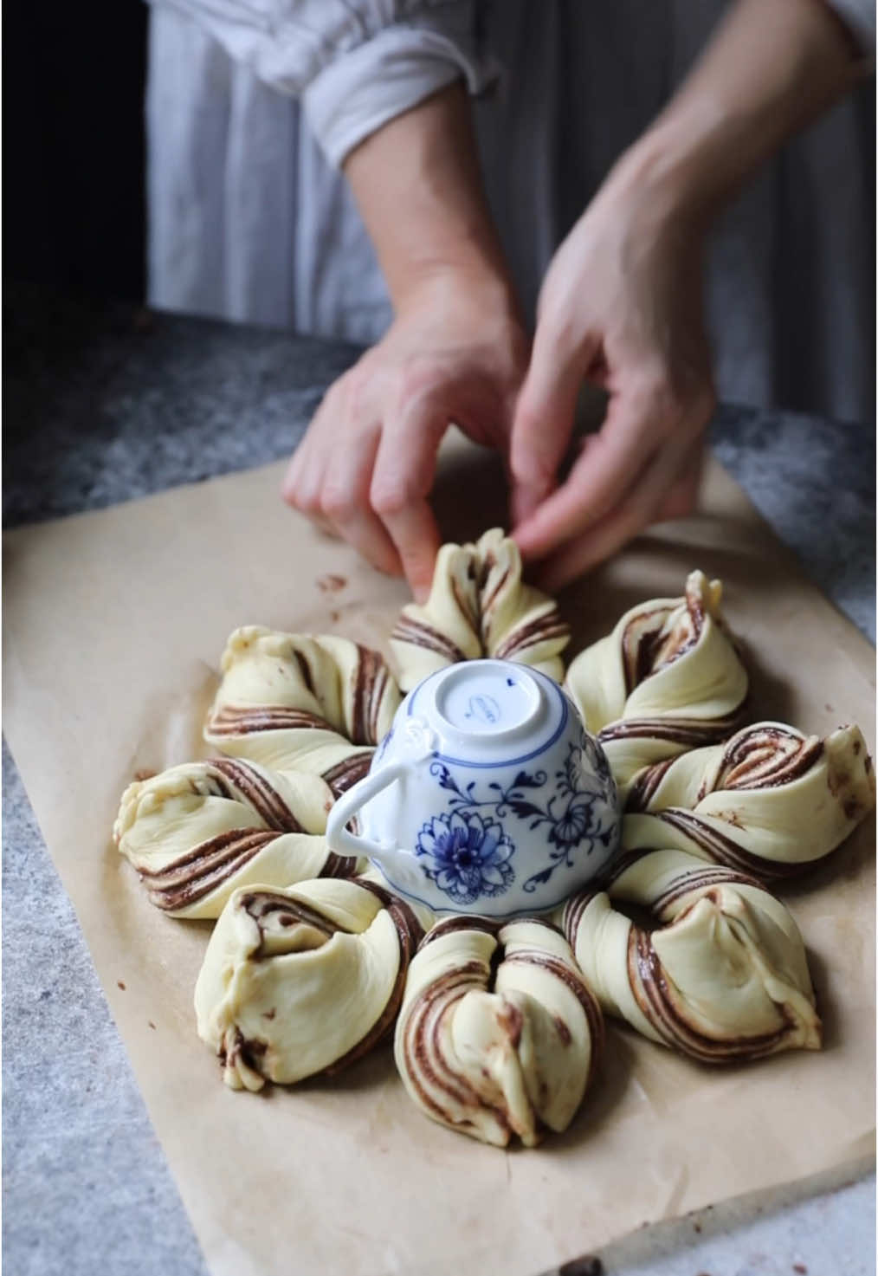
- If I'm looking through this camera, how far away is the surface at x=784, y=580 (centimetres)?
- 93.1 centimetres
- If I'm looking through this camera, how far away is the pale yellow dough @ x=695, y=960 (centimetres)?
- 73.3 centimetres
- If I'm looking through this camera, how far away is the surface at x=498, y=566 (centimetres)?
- 89.2 centimetres
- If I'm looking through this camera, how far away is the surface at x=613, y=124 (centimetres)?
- 103.9 centimetres
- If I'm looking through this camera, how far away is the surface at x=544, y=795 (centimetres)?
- 76.1 centimetres
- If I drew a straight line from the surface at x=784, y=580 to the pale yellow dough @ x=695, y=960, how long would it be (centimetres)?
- 24.6 centimetres
